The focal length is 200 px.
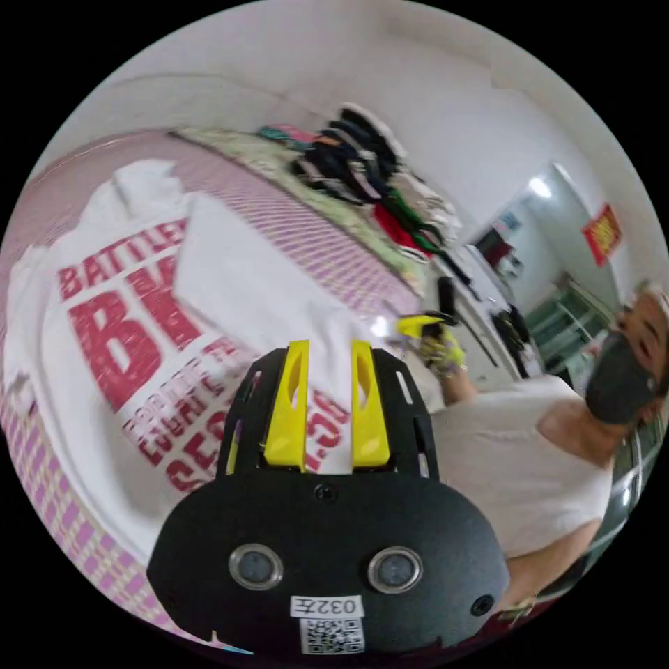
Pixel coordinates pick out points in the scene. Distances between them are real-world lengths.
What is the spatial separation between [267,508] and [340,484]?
22 mm

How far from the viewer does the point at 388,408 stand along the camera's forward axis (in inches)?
3.09

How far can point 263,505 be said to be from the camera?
42 mm

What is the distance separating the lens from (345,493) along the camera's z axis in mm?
46

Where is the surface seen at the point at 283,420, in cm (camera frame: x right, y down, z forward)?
(-2.1, 3.1, 7.3)

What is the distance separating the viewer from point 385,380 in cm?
9.2

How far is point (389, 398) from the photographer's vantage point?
0.083m

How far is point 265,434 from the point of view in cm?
6.8

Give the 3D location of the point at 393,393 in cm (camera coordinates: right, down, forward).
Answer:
(2.6, 2.3, 8.5)

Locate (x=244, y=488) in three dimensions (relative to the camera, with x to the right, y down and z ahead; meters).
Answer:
(-0.027, 0.044, 0.045)

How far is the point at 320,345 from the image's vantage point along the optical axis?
0.290 metres

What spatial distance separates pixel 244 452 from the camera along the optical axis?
61 mm

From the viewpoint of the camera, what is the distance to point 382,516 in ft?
0.132
